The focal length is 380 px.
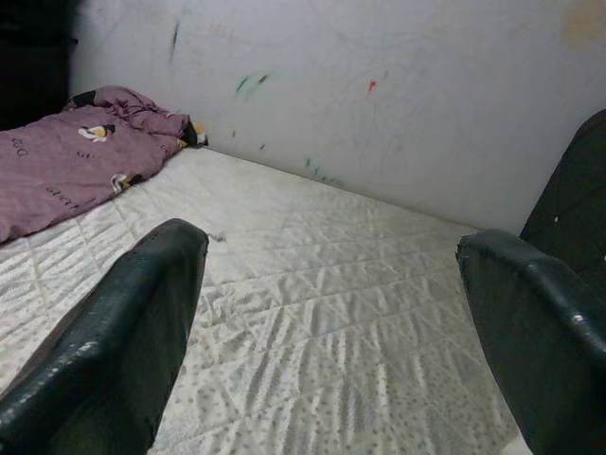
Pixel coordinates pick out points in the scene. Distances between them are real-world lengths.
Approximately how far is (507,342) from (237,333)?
0.598 meters

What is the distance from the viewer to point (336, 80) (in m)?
1.297

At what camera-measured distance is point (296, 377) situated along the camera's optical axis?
58.6cm

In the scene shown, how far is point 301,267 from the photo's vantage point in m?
0.863

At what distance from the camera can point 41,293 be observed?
610 mm

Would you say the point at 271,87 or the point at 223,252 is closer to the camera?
the point at 223,252

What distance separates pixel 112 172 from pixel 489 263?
1.063 m

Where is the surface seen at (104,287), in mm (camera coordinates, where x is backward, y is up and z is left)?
(-67, -11, 34)

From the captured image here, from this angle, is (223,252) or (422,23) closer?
(223,252)

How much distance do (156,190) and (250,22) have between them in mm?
661

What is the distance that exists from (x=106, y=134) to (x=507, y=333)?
131.1cm

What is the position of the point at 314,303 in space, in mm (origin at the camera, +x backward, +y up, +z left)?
(-759, -159, -22)

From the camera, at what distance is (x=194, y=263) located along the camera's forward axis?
9.0 cm

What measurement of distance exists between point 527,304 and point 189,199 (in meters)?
1.021

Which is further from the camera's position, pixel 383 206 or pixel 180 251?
pixel 383 206

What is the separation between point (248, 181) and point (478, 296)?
1.178m

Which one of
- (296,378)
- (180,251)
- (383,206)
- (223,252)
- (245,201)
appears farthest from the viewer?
(383,206)

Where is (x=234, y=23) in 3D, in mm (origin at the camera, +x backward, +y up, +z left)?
(-1282, 663, 230)

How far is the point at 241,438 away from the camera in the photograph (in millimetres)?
481

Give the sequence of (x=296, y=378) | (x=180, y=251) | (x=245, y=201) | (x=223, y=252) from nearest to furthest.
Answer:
(x=180, y=251), (x=296, y=378), (x=223, y=252), (x=245, y=201)

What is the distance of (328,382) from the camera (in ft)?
1.949

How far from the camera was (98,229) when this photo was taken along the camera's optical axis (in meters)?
0.803

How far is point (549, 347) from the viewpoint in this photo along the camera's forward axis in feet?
0.219
